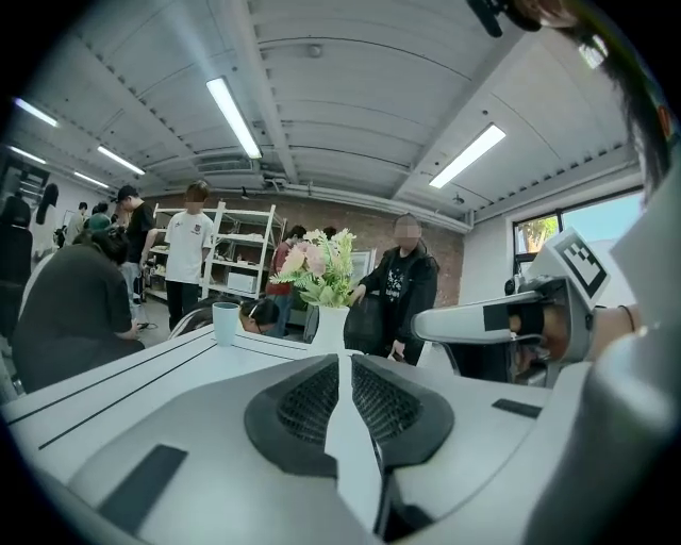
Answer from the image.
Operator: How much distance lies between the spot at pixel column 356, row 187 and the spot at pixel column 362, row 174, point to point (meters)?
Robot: About 0.441 m
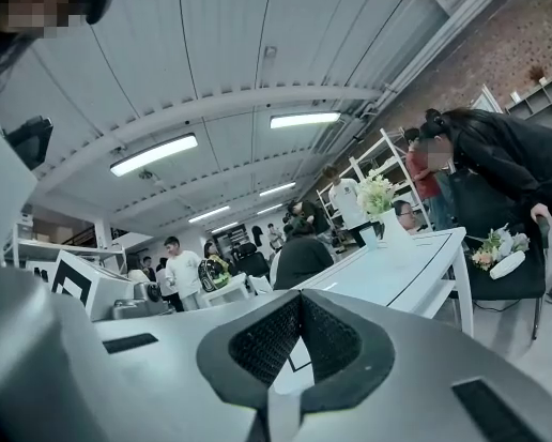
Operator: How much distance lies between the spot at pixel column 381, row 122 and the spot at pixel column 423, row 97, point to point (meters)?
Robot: About 0.961 m
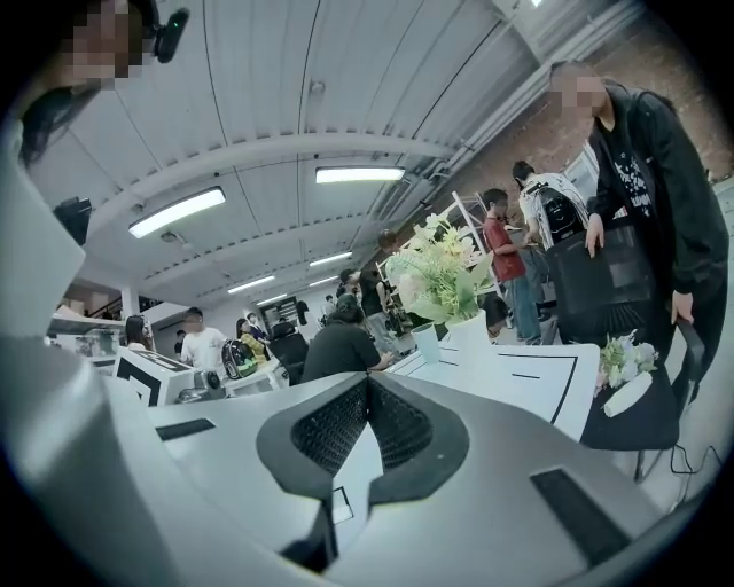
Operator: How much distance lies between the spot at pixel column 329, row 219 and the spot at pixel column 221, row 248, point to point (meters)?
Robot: About 2.116 m
